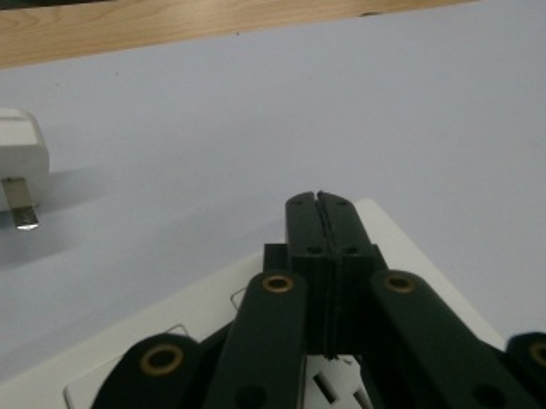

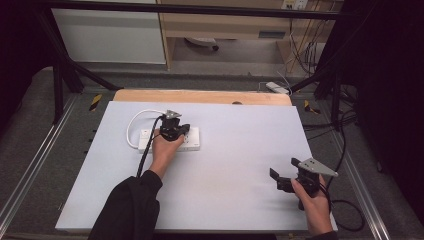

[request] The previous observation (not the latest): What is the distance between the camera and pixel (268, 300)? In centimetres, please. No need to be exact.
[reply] 6 cm.
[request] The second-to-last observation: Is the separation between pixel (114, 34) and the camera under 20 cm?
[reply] No.
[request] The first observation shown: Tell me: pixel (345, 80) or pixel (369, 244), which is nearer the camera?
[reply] Pixel (369, 244).
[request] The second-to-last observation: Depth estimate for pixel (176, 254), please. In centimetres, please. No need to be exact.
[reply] 14 cm.
